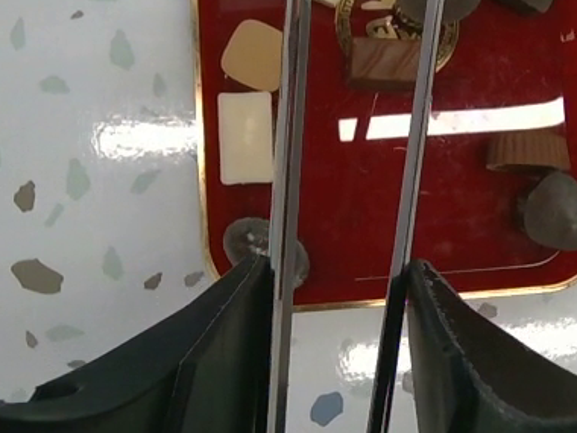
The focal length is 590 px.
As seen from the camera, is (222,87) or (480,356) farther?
(222,87)

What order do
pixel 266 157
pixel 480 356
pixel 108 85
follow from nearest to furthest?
pixel 480 356 → pixel 266 157 → pixel 108 85

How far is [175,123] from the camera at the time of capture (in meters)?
0.257

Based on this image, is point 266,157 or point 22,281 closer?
point 266,157

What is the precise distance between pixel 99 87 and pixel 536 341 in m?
0.219

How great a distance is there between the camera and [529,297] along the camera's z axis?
0.837 feet

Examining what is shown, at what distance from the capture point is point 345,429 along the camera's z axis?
25.9cm

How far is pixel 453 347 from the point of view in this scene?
0.286 feet

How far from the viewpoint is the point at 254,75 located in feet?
0.797

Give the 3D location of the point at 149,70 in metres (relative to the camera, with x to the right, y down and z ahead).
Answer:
(-0.058, -0.062, 0.257)

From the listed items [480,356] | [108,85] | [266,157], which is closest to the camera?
[480,356]

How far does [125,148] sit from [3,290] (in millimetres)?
76

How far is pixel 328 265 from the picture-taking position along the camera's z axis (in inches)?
10.04

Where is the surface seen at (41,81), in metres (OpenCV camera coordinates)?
(-0.102, -0.057, 0.258)

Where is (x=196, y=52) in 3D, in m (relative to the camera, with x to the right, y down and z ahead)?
(-0.036, -0.065, 0.235)

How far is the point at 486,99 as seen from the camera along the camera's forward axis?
0.822 feet

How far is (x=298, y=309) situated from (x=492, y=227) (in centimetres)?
9.1

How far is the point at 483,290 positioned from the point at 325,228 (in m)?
0.071

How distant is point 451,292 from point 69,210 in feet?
0.626

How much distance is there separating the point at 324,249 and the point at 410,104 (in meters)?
0.073

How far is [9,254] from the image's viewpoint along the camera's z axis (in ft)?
0.855

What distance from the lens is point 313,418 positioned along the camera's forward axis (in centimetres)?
25.9

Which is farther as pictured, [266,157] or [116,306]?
[116,306]
